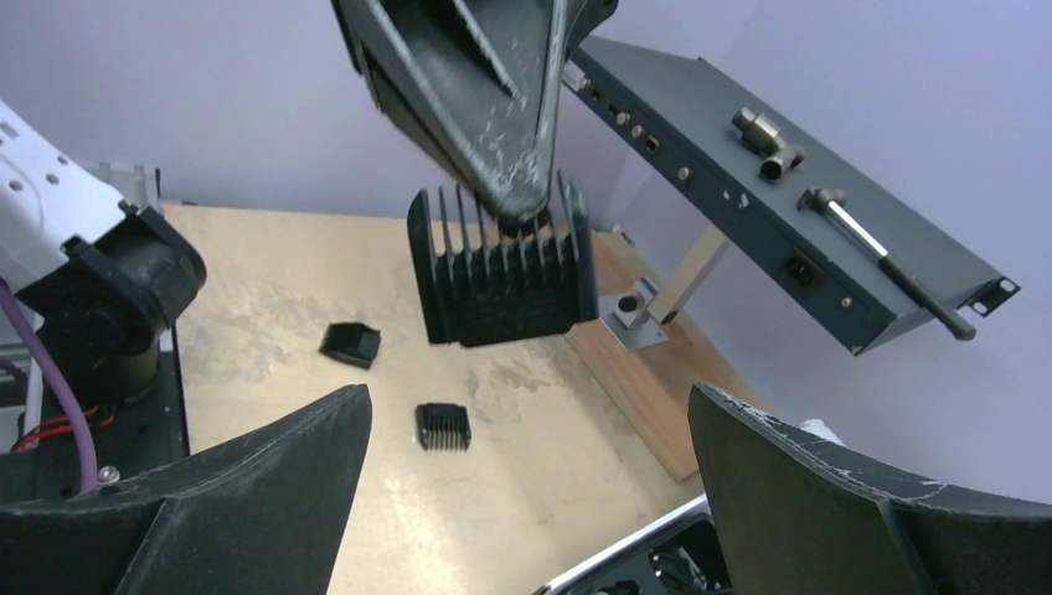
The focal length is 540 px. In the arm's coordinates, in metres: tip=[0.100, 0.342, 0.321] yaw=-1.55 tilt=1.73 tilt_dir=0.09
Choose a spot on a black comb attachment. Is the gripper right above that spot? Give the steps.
Black comb attachment: at (505, 288)
Where the gripper would land: below the picture
Gap right in the picture ≈ -0.017 m
Gap up in the picture ≈ 0.016 m
Picture right, in the arm's axes = (cos(yaw), sin(yaw)) = (cos(-1.55), sin(-1.55)) = (0.021, -1.000)
Picture up, in the arm's axes = (-sin(yaw), cos(yaw)) = (1.000, 0.021)
Move = gap right × picture right + gap up × picture up = -0.017 × (0.021, -1.000) + 0.016 × (1.000, 0.021) = (0.016, 0.017) m
Target = tip + move = (0.100, 0.342) + (0.016, 0.017) = (0.116, 0.359) m
Distance to move = √(0.016² + 0.017²) = 0.023 m
Lined up (within 0.02 m)? 0.023 ≥ 0.02, so no
